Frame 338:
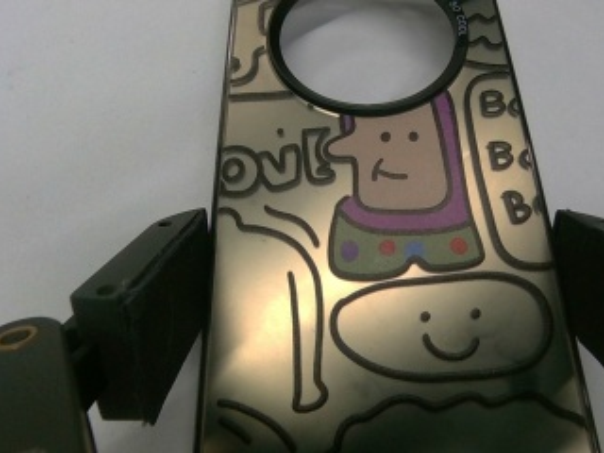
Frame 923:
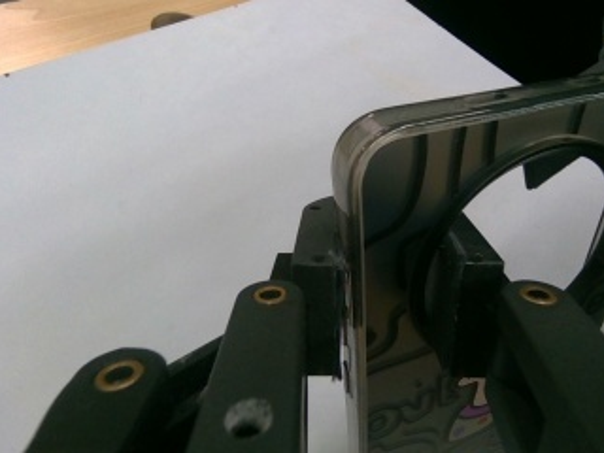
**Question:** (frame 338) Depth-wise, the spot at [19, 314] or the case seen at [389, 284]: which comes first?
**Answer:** the case seen at [389, 284]

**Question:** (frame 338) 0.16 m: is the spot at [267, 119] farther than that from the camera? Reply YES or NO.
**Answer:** NO

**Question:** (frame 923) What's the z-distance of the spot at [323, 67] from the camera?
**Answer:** approx. 0.373 m

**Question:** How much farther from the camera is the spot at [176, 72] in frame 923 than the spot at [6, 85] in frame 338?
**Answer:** 0.197 m

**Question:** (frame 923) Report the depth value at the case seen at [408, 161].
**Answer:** approx. 0.058 m

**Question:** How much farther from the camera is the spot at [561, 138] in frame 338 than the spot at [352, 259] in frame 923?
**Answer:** 0.048 m

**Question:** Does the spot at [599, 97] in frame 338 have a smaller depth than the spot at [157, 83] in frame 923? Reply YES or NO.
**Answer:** YES

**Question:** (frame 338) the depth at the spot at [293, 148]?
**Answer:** approx. 0.091 m

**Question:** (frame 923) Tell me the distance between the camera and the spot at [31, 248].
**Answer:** approx. 0.231 m

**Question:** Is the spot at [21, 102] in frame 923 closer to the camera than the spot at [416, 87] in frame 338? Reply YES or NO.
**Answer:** NO

